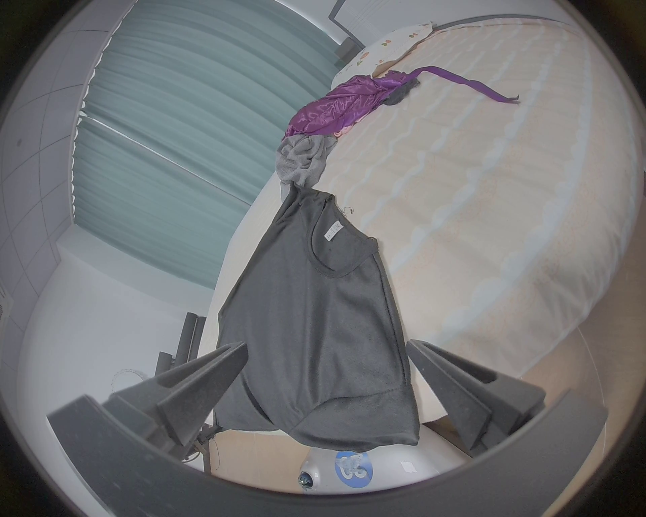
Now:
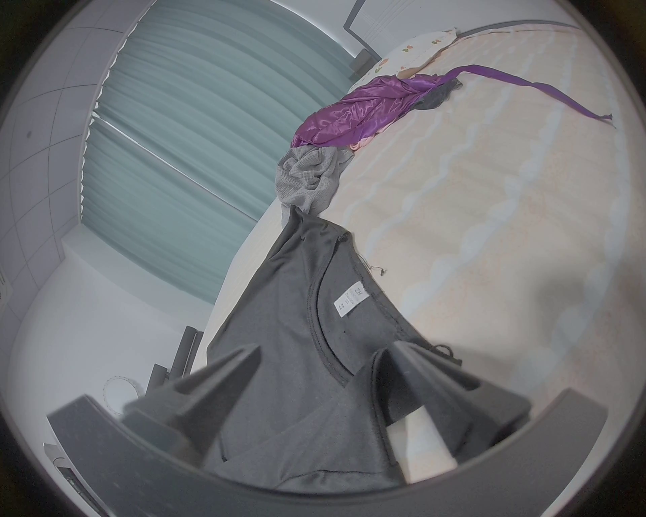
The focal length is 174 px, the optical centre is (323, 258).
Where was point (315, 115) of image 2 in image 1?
[304, 108]
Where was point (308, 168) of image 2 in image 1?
[302, 152]
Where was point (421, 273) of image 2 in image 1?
[370, 207]
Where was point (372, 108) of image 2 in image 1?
[351, 103]
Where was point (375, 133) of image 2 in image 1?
[354, 123]
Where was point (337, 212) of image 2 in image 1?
[325, 184]
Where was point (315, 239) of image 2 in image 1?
[310, 203]
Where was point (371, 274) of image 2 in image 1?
[345, 214]
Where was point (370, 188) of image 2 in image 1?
[347, 166]
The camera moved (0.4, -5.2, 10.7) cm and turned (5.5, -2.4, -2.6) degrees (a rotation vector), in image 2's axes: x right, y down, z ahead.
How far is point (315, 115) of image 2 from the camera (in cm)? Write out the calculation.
Match in image 1: (304, 108)
Lens distortion: too large to triangulate
Depth by eye ~ 35.4 cm
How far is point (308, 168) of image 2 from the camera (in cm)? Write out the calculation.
Match in image 1: (302, 152)
Lens distortion: too large to triangulate
Depth by eye ~ 33.0 cm
